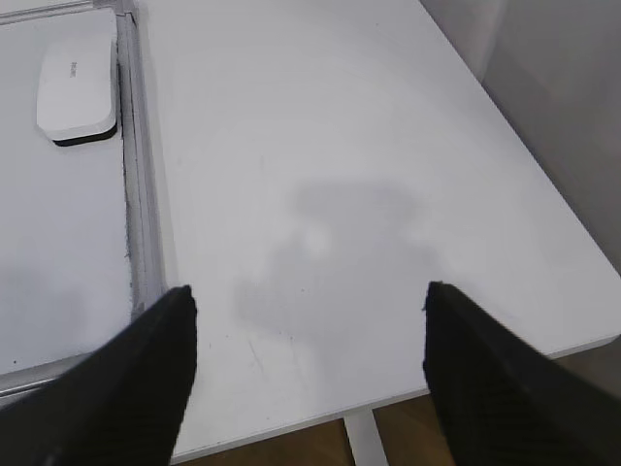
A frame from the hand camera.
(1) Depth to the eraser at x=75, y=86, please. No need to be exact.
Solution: 416 mm
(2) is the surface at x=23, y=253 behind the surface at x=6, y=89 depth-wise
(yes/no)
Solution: no
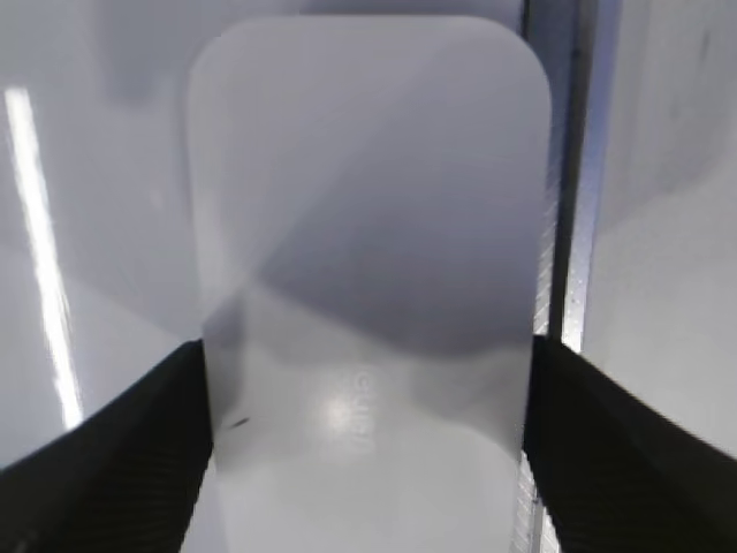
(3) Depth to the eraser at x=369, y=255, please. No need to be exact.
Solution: 98 mm
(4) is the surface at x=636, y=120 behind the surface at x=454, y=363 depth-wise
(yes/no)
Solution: yes
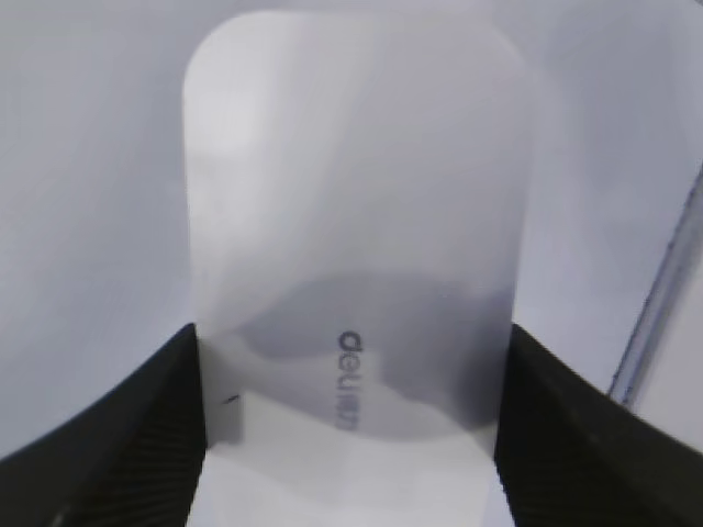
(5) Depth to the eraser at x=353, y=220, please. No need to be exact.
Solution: 96 mm
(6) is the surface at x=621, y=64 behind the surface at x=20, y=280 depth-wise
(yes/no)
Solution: yes
